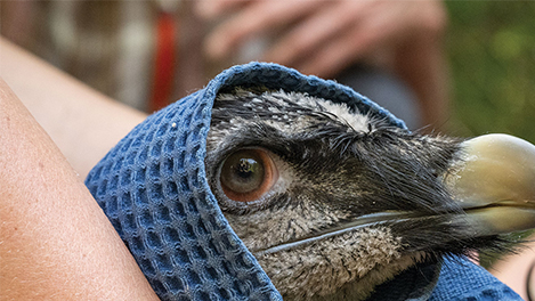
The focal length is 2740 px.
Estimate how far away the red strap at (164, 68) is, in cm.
128.4
